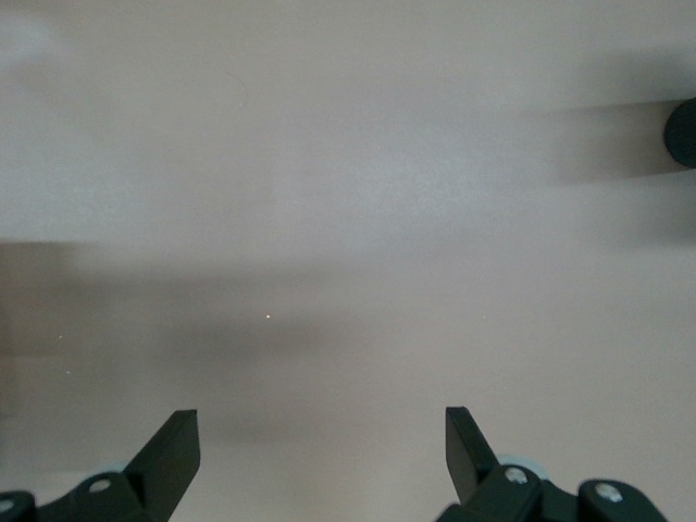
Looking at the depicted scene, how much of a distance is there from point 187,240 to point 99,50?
0.934ft

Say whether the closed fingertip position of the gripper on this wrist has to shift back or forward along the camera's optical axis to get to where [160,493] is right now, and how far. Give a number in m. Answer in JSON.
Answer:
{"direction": "back", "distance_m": 0.044}

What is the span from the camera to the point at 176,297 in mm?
608

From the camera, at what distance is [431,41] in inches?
22.05

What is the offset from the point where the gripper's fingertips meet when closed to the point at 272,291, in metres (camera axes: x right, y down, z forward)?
(-0.101, -0.018, 0.439)

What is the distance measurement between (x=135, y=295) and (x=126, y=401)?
0.16 m

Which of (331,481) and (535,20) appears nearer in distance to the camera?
(535,20)

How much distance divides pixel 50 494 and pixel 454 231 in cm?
73.1

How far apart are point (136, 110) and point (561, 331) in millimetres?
675

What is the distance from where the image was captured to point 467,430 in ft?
0.43

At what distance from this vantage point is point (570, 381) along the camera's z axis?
60.6 centimetres

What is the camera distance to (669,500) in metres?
0.62

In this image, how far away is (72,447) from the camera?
0.64 meters

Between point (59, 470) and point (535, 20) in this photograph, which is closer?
point (535, 20)

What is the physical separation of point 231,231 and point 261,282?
0.276 feet

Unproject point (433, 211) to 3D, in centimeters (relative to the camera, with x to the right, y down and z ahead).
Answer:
(11.5, -7.1, 58.5)

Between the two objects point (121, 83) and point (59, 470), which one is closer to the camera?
point (121, 83)

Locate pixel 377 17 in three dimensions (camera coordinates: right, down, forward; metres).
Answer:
(0.036, -0.327, 0.558)

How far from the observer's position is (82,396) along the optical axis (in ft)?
2.06

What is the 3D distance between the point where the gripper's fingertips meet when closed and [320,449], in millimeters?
514

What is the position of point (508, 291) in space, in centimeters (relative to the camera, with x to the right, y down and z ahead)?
(22.3, 4.2, 59.5)

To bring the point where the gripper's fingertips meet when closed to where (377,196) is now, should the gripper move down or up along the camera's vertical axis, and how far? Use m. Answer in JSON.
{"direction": "up", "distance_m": 0.152}

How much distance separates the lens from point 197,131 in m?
0.58

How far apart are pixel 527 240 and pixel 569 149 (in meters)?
0.14

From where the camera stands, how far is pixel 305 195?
587 mm
